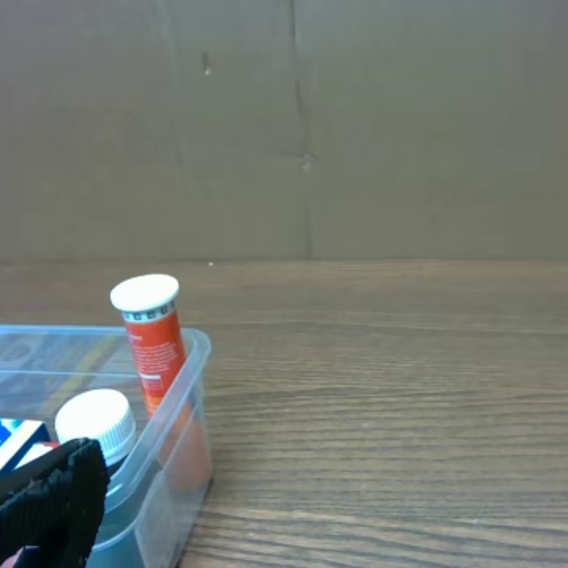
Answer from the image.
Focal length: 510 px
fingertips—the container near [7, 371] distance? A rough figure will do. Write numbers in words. Three hundred twenty-seven millimetres
